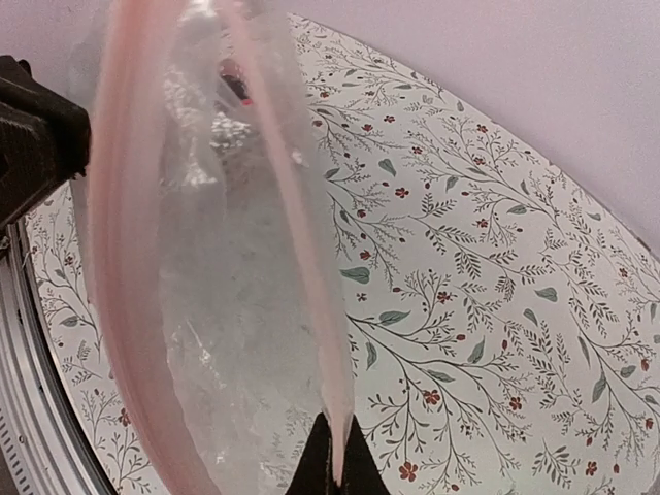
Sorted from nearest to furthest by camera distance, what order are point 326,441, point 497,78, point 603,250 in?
point 326,441
point 603,250
point 497,78

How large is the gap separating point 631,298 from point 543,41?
14.18 inches

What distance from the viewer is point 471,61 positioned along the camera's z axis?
1.560ft

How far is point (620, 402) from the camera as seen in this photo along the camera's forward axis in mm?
278

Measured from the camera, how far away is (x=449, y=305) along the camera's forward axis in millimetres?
352

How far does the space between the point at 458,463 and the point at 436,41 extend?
59.2cm

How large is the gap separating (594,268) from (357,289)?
31.1 centimetres

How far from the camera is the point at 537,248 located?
0.38 meters

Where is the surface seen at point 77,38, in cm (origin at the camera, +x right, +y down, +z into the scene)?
(-52.1, -42.4, 50.3)

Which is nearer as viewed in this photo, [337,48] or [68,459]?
[68,459]

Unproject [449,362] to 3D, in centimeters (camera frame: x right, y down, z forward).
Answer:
(11.6, 11.6, 32.2)

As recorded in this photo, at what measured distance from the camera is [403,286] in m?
0.37

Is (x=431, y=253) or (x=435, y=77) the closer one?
(x=431, y=253)

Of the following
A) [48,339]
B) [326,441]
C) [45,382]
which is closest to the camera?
[326,441]

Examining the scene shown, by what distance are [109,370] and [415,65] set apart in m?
0.66

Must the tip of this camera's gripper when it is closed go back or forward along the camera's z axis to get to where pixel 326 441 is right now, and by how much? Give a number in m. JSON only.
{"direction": "back", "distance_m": 0.019}

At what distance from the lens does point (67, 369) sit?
1.046 ft

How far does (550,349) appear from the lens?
12.59 inches

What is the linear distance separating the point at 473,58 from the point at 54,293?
2.309ft

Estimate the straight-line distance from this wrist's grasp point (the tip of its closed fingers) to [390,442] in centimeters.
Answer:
23.9

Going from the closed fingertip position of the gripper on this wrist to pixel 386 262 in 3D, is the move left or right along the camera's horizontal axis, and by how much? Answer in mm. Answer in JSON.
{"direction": "right", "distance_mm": 58}

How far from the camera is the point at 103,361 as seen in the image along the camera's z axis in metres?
0.33

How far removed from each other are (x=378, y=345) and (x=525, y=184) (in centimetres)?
30.5

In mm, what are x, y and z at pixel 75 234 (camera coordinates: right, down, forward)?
(-369, -15, 415)

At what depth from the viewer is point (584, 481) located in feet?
0.79

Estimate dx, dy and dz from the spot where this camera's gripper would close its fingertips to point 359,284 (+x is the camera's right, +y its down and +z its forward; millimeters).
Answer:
(28, -11, 275)

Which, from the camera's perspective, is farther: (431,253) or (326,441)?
(431,253)
